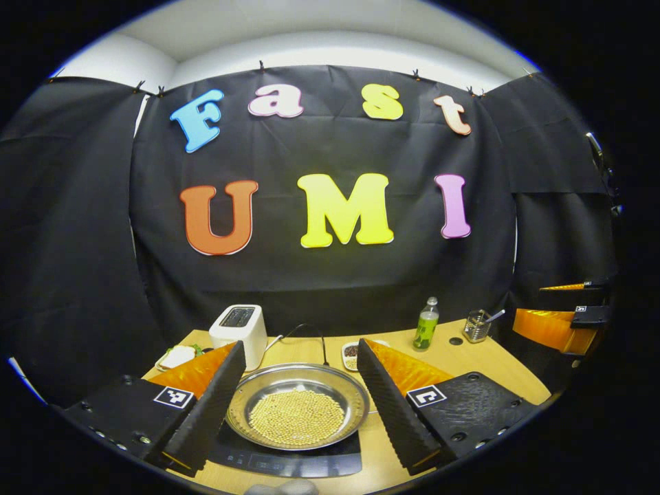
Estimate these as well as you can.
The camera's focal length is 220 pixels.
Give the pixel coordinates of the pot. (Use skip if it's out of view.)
(298, 414)
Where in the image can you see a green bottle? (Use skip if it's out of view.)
(426, 324)
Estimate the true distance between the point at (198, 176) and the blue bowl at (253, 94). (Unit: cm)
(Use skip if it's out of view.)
skip
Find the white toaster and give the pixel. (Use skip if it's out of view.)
(240, 326)
